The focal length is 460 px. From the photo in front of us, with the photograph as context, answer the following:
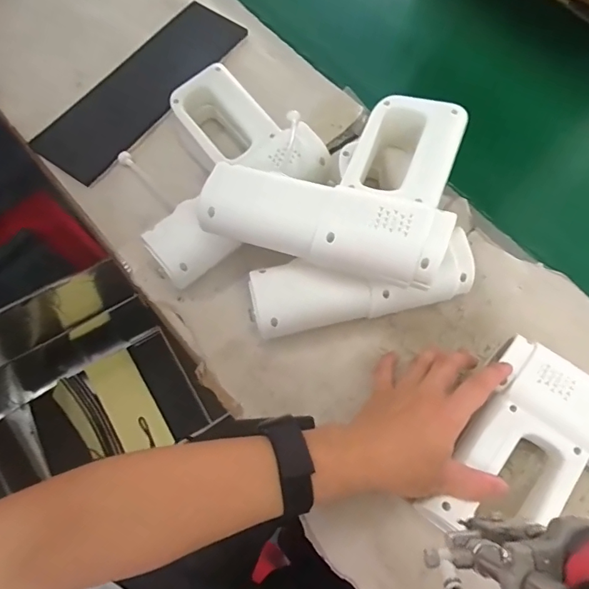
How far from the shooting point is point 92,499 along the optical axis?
29.2 cm

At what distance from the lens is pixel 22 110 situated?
654 mm

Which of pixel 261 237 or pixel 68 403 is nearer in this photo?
pixel 261 237

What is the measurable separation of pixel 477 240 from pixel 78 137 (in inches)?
19.49

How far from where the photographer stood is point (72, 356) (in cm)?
114.8

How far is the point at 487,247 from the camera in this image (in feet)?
1.666

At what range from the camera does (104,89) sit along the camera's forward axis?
588mm

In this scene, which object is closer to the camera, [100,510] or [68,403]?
[100,510]

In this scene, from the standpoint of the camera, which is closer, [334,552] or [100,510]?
[100,510]

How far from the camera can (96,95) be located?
58.6 centimetres

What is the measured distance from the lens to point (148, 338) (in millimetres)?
1206

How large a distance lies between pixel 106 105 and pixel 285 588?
651mm

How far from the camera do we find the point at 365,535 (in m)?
0.395

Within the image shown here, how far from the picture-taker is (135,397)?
114.6 cm

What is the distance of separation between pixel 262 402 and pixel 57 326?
72.0 cm

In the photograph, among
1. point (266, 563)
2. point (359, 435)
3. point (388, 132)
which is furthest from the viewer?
point (266, 563)

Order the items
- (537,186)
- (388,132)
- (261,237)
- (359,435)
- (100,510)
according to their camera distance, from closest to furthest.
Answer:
(100,510)
(359,435)
(261,237)
(388,132)
(537,186)

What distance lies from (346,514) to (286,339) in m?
0.164

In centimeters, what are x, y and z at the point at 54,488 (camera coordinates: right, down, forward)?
(-15.4, 12.4, 29.8)

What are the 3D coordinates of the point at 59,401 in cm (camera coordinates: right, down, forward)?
(-54.5, 24.9, 107.7)

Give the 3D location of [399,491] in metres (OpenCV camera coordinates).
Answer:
(0.081, 0.152, 0.357)

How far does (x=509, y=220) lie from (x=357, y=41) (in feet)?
1.689

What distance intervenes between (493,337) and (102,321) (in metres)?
0.861
